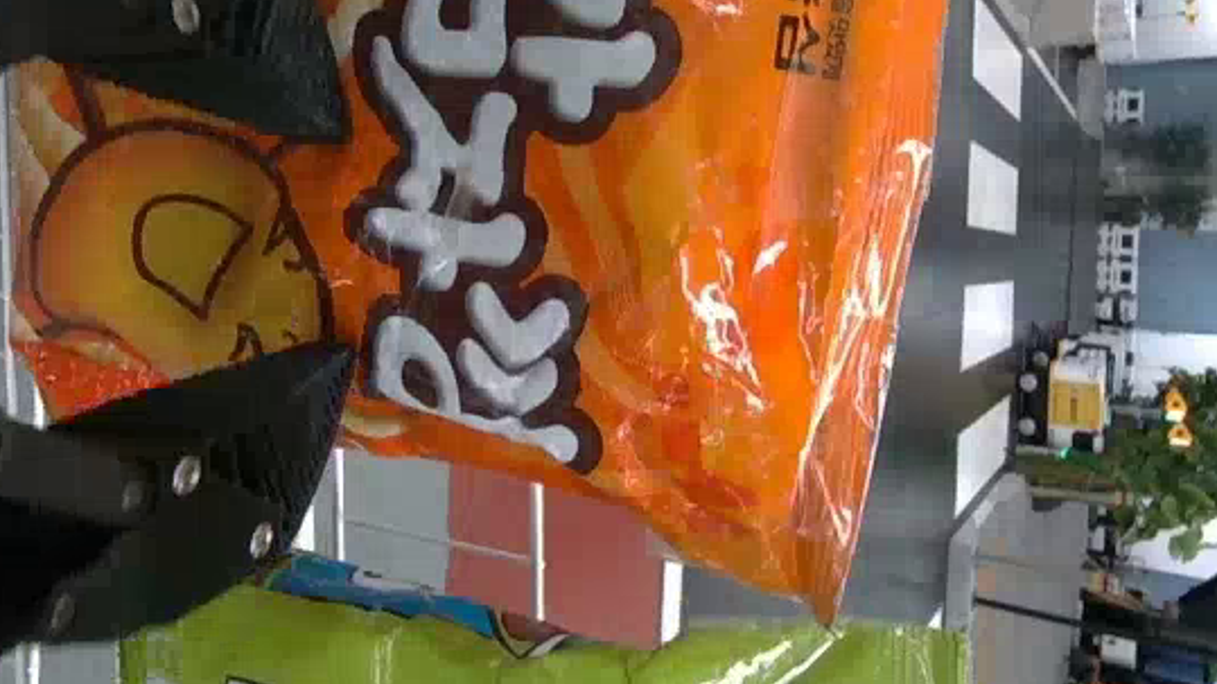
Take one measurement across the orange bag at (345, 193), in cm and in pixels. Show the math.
Physical size ~ 19.8 cm
Edge pixels: (20, 193), (925, 195)
Size in the image = sqrt((925 - 20)**2 + (195 - 193)**2) = 905 px
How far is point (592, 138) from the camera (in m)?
0.166
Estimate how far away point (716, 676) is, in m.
0.185
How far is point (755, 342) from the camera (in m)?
0.163
